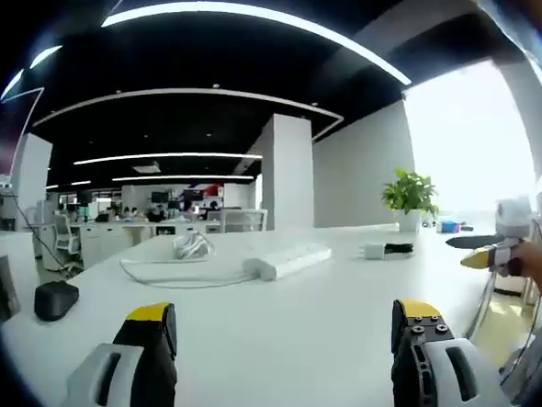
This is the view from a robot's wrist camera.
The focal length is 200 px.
Let me know the depth of the surface at 412,92. 192 cm
is the camera less than 100 cm away from the surface at 385,85 No
Estimate the camera's range to the surface at 143,91. 213 cm
Not the pixel distance, the real one: how far is the surface at 143,91 from the surface at 412,92? 396 cm
Estimate the camera's range to the surface at 132,257. 41 cm
